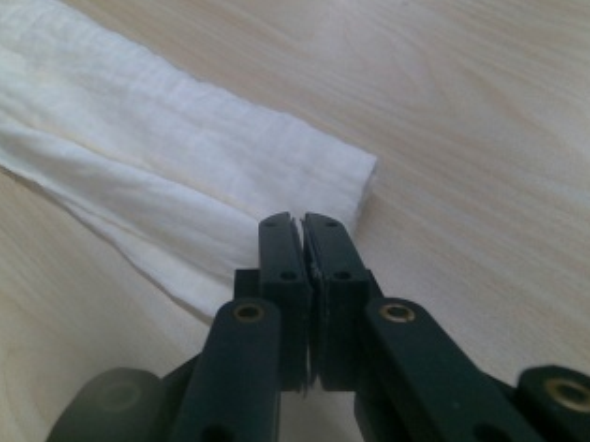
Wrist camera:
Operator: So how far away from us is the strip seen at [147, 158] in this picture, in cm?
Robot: 13.9 centimeters.
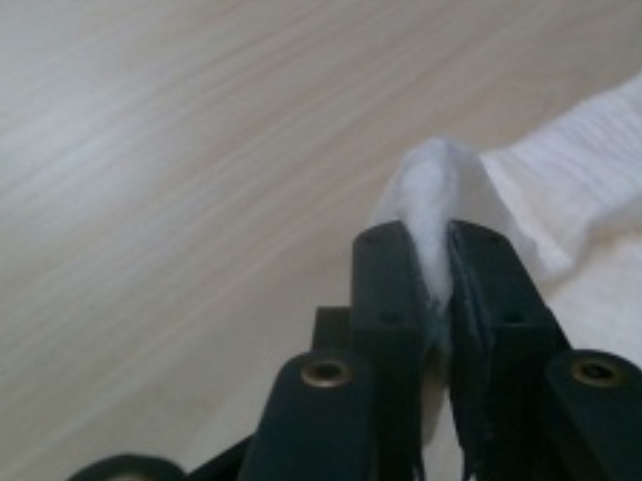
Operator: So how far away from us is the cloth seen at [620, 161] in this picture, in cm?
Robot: 23.0 centimeters.
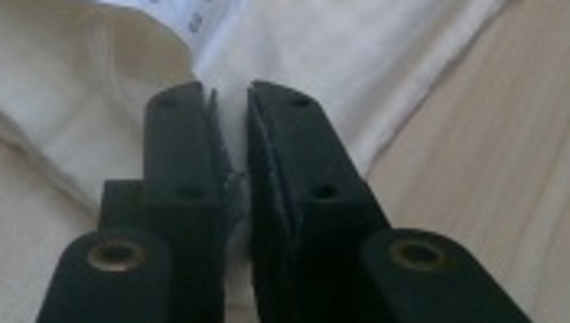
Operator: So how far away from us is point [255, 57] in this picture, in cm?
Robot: 11.6 centimeters.
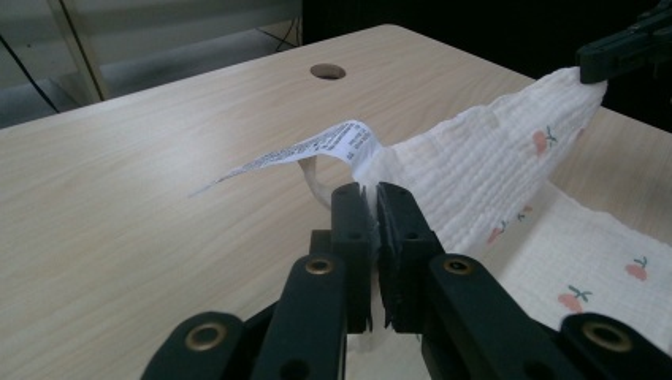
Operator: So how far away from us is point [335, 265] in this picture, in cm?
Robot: 7.0 centimeters.
